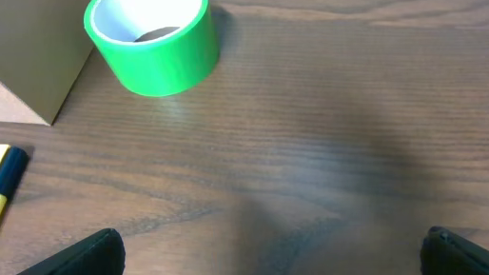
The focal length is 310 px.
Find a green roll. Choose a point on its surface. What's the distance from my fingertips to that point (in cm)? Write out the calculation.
Where the fingertips would meet: at (268, 253), depth ≈ 9.5 cm
Green roll: at (154, 0), depth ≈ 25.7 cm
Forward = object depth − fingertip depth = 25.7 − 9.5 = 16.2 cm
Right of the fingertips ≈ -9.6 cm
Down from the fingertips ≈ -15.2 cm
Total distance = √(forward² + right² + down²) = √(16.2² + (-9.6)² + (-15.2)²) = 24.2 cm
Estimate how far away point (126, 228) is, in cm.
18.9
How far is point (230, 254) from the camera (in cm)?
18.0
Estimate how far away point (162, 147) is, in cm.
21.8
